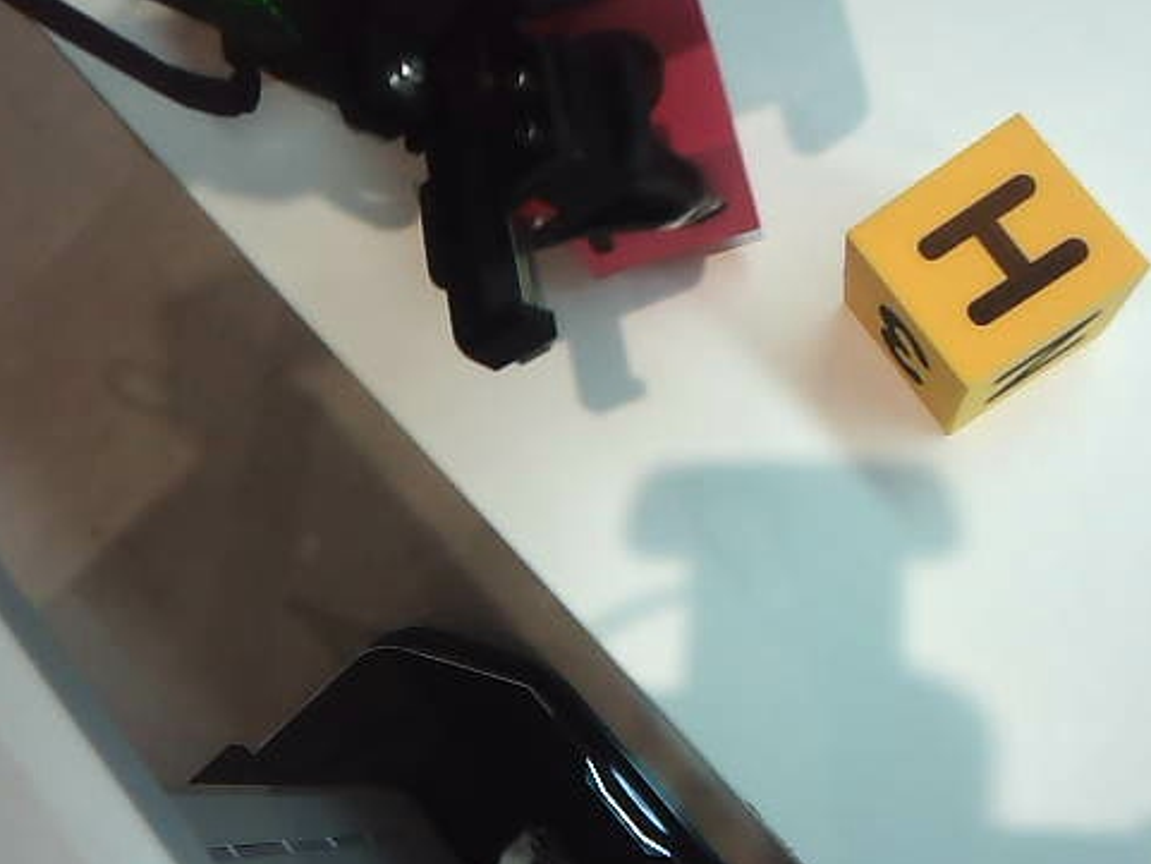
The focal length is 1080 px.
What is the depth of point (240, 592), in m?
1.125
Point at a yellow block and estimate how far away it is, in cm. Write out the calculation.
Position in the image: (991, 271)
Edges: (881, 345), (1093, 196)
Span in the image = √((1093 - 881)² + (345 - 196)²) = 259 px
Real span ≈ 6.3 cm
Distance from the camera = focal length · real span / span in the image = 1080 · 6.3 / 259 = 26.3 cm
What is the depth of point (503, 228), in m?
0.203
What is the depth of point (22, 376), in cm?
121.5
